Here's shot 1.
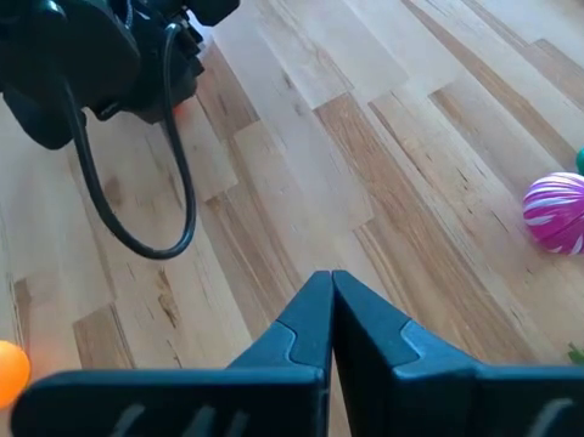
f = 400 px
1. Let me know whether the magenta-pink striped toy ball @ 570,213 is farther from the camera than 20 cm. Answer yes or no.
Yes
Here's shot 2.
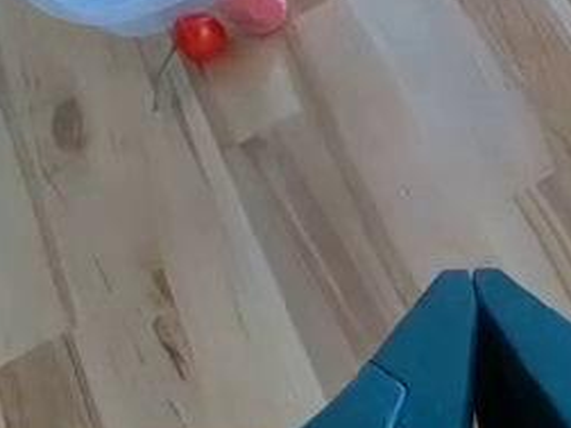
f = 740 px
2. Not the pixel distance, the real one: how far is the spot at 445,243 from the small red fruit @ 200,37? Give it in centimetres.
16.2
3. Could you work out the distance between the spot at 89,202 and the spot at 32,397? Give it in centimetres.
9.1
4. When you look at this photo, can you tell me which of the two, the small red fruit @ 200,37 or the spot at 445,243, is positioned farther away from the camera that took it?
small red fruit @ 200,37
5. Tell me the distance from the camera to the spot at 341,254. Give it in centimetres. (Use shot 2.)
32.1
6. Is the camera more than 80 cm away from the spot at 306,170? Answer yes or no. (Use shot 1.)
No
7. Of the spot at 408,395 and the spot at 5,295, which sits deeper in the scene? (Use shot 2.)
spot at 5,295
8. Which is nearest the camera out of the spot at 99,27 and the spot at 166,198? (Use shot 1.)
spot at 99,27
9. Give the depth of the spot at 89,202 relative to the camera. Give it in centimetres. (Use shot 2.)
37.3
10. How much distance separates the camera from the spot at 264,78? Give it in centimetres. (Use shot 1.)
38.3
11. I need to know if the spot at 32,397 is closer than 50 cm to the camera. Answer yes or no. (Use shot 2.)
Yes
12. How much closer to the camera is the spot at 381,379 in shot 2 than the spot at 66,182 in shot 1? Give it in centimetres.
30.8
